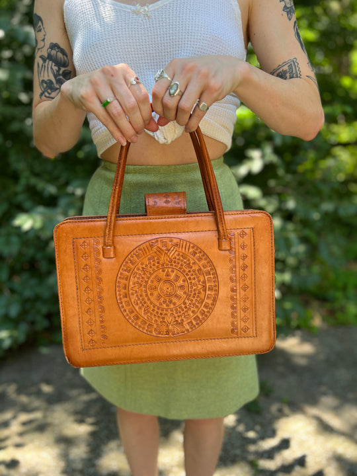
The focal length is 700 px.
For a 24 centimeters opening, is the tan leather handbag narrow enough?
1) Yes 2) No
2
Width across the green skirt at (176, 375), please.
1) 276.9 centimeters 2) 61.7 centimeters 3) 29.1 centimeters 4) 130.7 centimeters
3
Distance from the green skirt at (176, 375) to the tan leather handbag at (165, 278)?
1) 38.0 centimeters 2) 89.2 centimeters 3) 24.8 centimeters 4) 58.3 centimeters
3
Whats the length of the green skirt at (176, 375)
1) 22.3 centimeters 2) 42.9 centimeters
2
